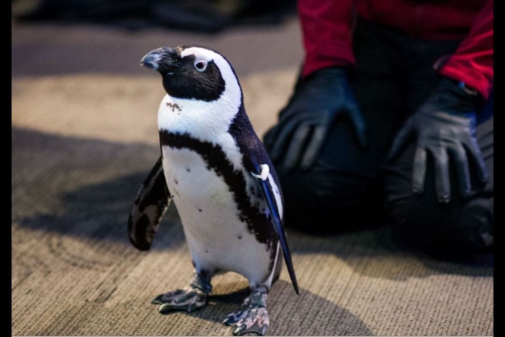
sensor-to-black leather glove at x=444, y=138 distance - 1.90 m
